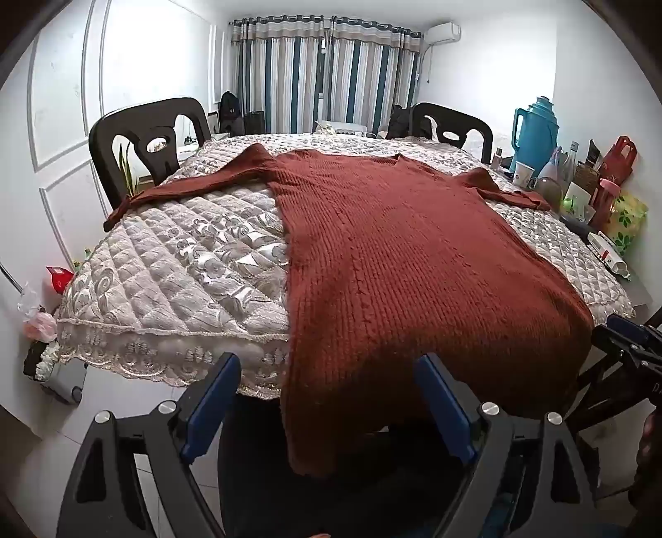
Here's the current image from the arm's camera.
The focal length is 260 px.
1. Looking at this photo, what's the depth of the surface at (524, 384)? I need it in mm. Just the number.
150
2. What's the camera's distance to the surface at (112, 244)? I need it in mm. Just the number.
220
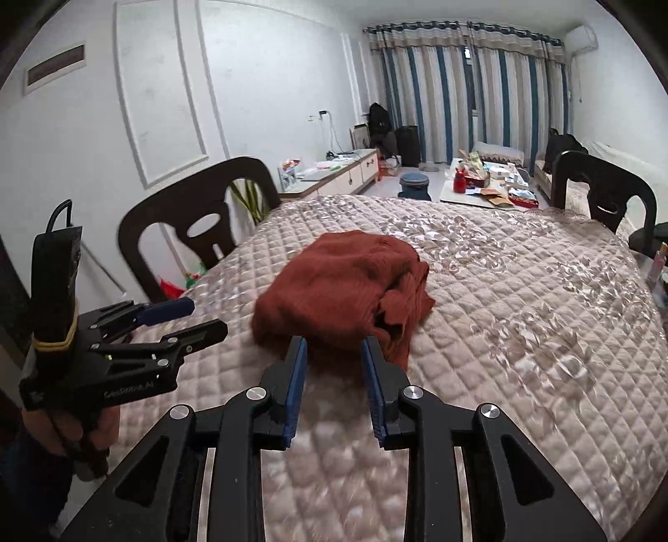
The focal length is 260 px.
3. Looking at this photo, what's the depth of the surface at (411, 108)? I need it in mm. Just the number.
3311
4. What's the camera's distance to the surface at (367, 69)? I need it in mm. Just the number.
2934
